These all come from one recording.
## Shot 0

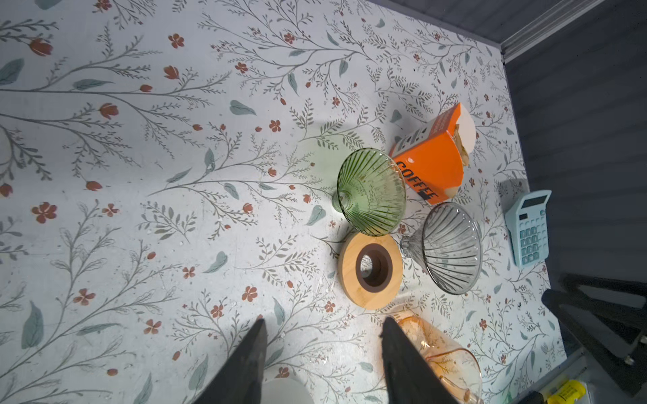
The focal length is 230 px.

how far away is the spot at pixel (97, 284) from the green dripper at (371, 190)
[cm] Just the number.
30.3
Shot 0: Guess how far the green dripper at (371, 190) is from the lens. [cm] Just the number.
30.6
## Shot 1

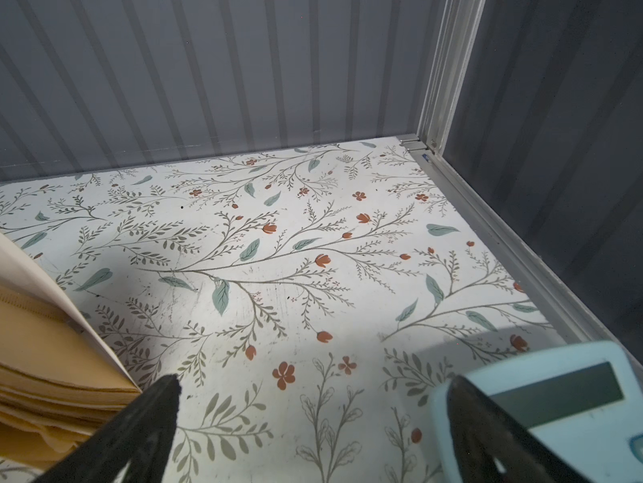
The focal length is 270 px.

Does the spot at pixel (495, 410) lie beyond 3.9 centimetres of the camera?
Yes
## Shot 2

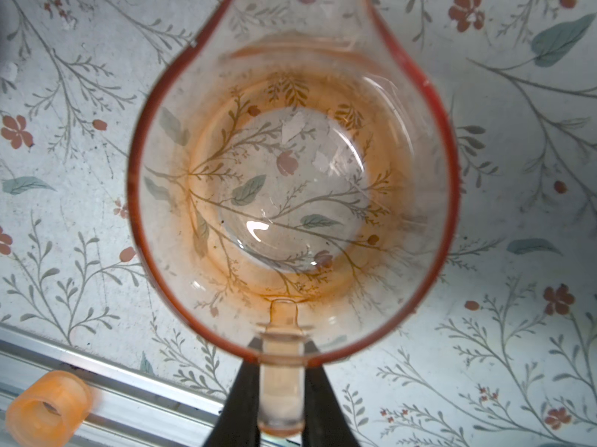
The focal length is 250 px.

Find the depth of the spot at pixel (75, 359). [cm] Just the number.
15.8
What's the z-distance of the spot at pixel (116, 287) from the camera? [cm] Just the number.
15.0
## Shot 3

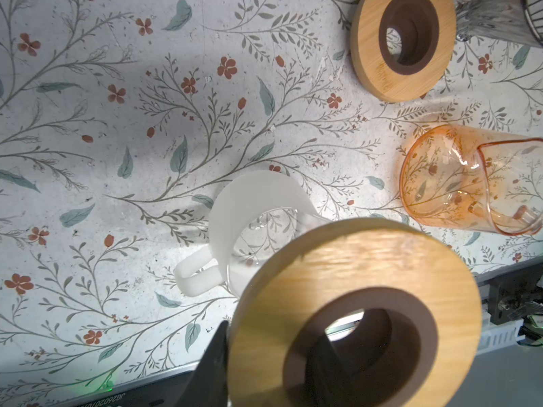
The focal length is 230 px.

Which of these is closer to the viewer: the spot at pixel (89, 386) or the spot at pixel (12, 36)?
spot at pixel (12, 36)
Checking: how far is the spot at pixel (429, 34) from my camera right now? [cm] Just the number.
20.6
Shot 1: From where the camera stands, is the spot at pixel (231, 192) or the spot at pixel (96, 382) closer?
spot at pixel (96, 382)
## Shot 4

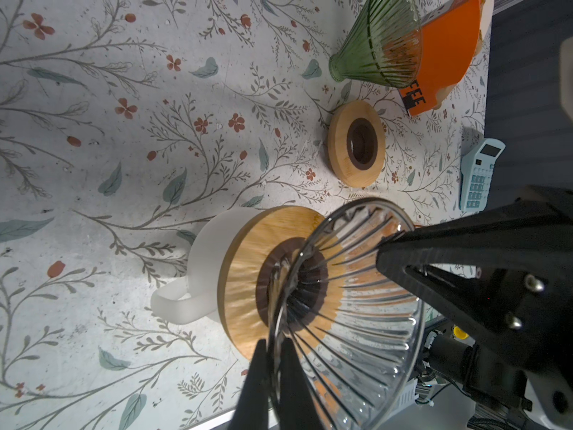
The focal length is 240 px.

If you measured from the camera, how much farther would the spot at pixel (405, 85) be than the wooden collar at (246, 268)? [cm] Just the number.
12.2
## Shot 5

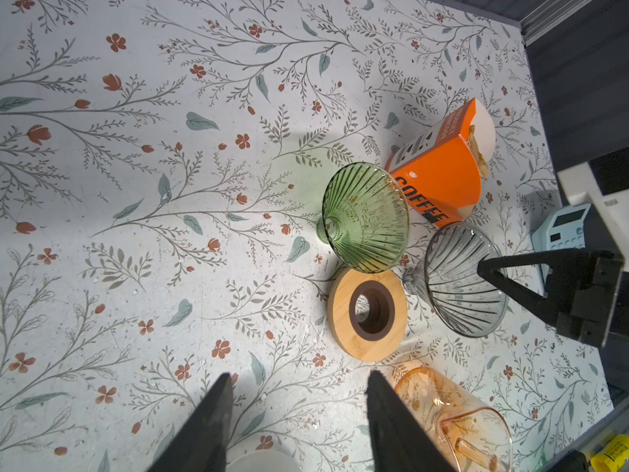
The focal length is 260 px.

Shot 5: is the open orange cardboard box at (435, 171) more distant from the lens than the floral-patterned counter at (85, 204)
Yes
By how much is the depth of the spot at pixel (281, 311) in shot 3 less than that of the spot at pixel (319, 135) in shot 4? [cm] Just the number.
22.6
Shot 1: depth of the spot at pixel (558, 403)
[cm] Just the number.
15.0
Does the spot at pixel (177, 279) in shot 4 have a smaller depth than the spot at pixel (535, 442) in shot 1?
No
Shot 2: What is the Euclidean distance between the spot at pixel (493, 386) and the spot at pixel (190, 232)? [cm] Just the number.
21.1
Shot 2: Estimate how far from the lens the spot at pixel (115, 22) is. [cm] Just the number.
12.4
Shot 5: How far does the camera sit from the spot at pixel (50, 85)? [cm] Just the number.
21.7
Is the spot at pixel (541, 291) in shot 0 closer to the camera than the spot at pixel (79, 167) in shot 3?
No
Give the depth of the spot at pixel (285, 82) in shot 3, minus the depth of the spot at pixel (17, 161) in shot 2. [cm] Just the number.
7.8
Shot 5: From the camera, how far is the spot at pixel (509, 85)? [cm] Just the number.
52.1
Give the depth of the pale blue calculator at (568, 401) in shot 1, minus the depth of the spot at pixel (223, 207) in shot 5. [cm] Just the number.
-11.5
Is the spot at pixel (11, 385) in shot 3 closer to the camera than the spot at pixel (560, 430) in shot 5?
Yes
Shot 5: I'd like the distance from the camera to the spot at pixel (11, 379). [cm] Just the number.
18.3
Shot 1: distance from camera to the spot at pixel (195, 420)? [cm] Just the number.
17.7
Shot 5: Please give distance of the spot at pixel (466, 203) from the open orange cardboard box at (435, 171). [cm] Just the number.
5.5
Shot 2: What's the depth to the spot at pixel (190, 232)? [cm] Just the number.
14.3
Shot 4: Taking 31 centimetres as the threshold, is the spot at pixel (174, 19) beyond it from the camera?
No
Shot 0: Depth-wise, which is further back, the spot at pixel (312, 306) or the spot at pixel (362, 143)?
spot at pixel (362, 143)
